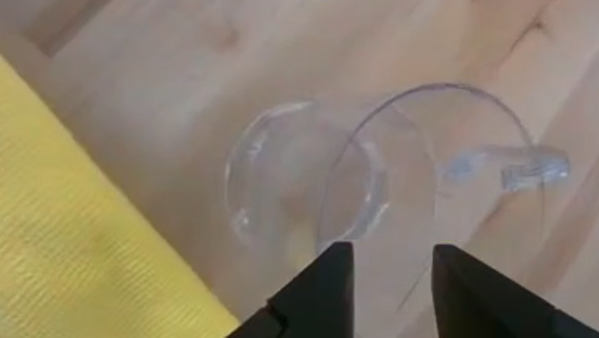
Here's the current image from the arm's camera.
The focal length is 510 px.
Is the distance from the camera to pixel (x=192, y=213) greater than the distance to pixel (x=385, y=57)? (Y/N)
N
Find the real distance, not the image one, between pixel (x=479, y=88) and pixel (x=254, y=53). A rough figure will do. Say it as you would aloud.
one hundred eleven millimetres
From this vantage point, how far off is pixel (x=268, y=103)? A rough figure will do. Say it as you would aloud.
one hundred ninety-three millimetres
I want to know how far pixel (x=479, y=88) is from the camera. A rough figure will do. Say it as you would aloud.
two hundred thirty-six millimetres
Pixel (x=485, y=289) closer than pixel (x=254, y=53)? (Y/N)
Y
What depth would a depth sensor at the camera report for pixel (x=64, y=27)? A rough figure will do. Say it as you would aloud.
one hundred sixty-two millimetres
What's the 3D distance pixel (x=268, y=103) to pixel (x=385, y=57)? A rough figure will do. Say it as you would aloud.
fifty-six millimetres
